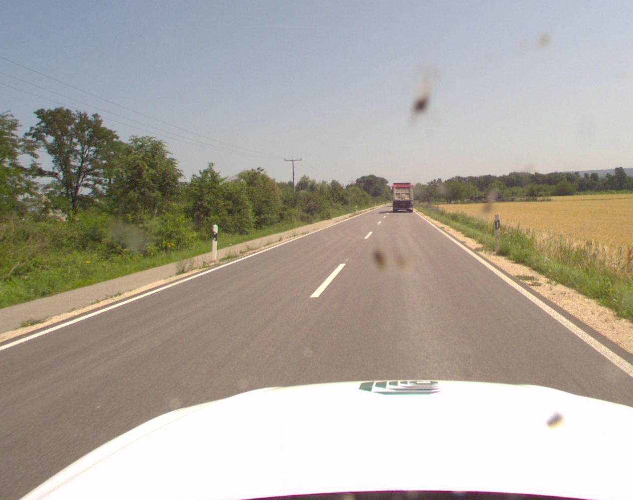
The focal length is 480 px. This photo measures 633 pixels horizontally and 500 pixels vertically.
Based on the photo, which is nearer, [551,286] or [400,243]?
[551,286]

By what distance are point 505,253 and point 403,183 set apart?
5390 centimetres

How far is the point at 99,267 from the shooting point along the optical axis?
51.0 ft

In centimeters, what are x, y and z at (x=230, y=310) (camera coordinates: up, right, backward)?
(-85, -118, -750)

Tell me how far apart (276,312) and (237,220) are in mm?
22085

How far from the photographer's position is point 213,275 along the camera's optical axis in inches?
472

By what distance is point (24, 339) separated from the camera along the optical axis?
6.98 m

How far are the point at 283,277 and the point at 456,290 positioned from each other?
13.0 ft

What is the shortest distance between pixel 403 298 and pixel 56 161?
56.9 metres

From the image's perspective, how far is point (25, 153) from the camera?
4715cm

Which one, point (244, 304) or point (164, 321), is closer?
point (164, 321)

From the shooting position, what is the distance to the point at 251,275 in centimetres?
1137

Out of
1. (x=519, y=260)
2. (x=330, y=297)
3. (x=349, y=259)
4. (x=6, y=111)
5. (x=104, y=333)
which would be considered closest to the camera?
(x=104, y=333)

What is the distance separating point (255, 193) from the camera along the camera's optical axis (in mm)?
32828

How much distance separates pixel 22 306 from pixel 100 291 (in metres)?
1.58

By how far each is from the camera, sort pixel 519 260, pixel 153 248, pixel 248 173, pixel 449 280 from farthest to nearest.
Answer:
1. pixel 248 173
2. pixel 153 248
3. pixel 519 260
4. pixel 449 280

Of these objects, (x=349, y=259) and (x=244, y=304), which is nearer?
(x=244, y=304)

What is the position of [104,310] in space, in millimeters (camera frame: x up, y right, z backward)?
(-914, -3322, -8599)

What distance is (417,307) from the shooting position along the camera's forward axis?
691 centimetres

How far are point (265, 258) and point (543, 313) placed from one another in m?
9.81

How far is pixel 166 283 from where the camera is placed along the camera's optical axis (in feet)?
40.0

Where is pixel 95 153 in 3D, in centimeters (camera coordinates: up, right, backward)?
(1034, -2284, -5466)

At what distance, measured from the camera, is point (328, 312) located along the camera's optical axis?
22.4 feet
